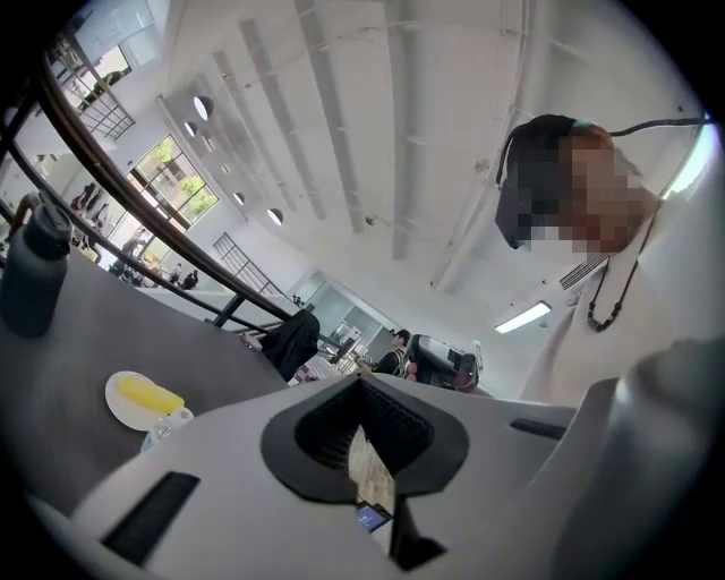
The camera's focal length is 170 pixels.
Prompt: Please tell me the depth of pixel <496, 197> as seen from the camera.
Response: 1288 millimeters.

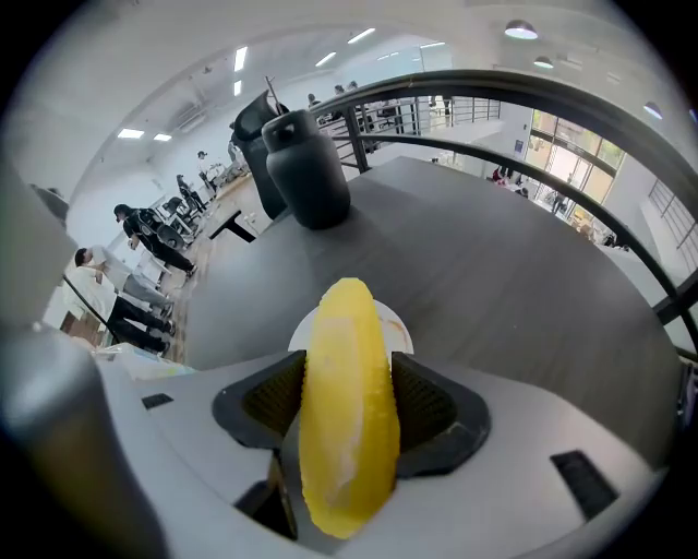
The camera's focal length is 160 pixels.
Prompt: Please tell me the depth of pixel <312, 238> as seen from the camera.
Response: 284 millimeters.

